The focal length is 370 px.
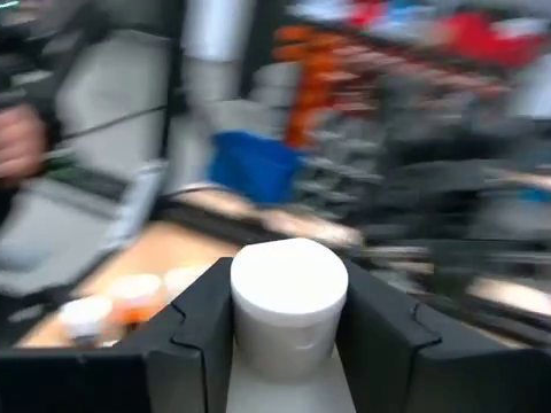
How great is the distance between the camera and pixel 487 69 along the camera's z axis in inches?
74.59

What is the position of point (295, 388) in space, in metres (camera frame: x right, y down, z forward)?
(0.005, 0.043, 0.089)

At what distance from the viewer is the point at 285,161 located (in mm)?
2340

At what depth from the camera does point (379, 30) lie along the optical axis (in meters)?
2.129

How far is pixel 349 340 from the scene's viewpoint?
0.087 metres

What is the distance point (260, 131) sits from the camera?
2.657 m

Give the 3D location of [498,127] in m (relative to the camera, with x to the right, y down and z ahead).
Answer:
(0.228, -0.081, 0.402)

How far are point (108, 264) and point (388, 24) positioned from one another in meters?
2.142

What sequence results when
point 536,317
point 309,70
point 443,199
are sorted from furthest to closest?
point 309,70, point 536,317, point 443,199

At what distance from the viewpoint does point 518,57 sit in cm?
186.7

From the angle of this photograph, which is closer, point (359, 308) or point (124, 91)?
point (359, 308)

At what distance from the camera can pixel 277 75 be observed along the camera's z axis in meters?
2.489

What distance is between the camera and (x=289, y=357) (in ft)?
0.275

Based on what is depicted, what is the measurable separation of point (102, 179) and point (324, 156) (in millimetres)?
1642

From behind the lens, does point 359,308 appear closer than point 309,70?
Yes

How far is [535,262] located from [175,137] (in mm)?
475

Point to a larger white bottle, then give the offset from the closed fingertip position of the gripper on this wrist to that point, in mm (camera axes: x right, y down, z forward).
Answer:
[289, 301], offset (2, 1, -28)

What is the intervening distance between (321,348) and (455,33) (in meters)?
2.271
